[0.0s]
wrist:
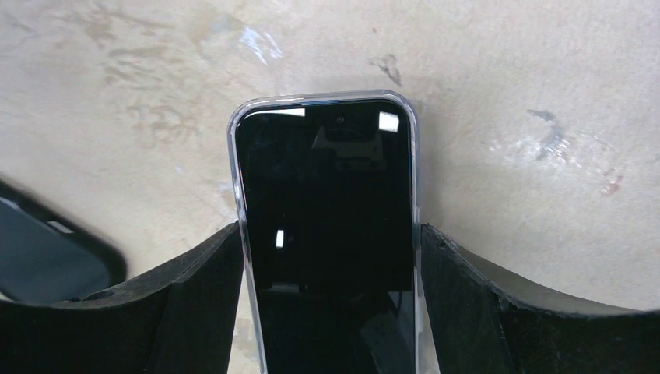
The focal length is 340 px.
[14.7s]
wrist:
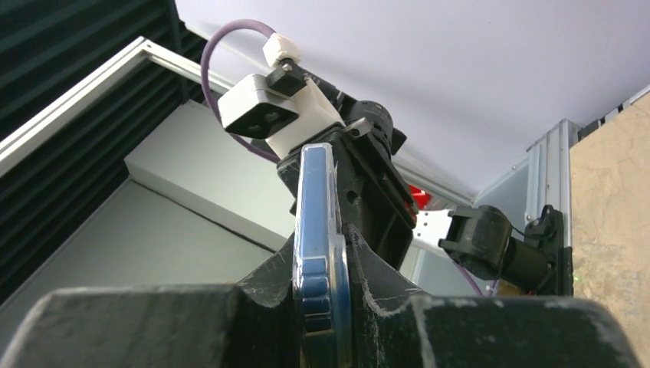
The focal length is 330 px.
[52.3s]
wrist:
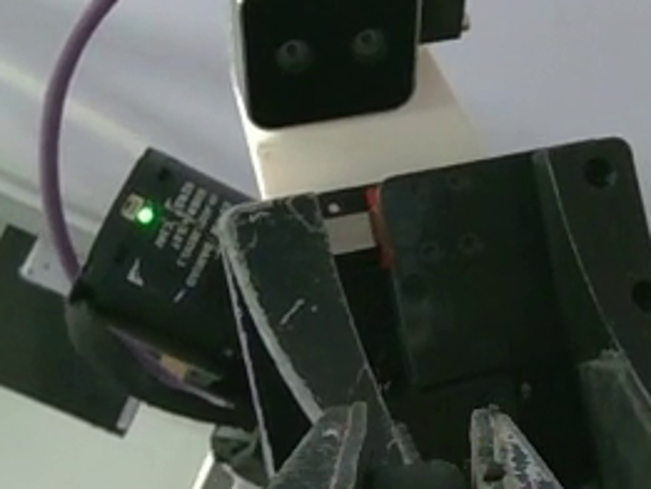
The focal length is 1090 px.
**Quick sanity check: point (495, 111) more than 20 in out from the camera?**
Yes

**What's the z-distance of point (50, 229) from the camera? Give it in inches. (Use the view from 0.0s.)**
About 9 in

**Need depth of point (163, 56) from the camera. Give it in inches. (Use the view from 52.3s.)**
About 33 in

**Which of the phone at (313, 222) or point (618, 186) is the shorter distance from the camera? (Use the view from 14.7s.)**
The phone at (313, 222)

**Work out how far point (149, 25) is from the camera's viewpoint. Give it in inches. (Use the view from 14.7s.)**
About 99 in

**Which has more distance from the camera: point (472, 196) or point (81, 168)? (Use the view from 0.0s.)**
Point (81, 168)

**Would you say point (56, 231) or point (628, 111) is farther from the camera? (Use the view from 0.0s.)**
Point (56, 231)

